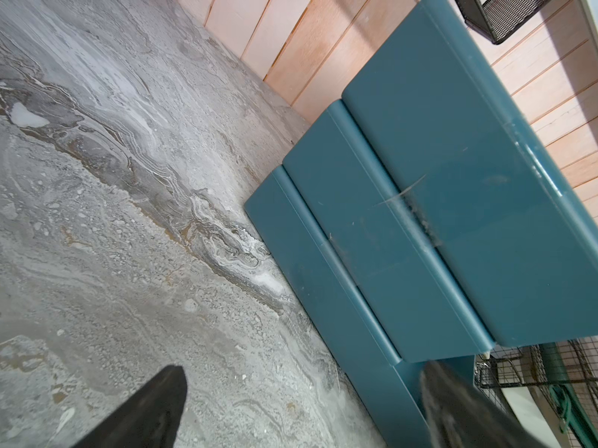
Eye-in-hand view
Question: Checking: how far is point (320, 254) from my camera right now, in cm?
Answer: 22.8 centimetres

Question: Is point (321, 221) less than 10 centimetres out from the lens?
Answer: No

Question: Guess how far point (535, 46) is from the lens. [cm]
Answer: 38.5 centimetres

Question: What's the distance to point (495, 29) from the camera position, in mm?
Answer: 279 millimetres

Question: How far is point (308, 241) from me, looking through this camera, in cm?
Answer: 23.2 centimetres

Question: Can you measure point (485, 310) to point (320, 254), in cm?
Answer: 12.6 centimetres

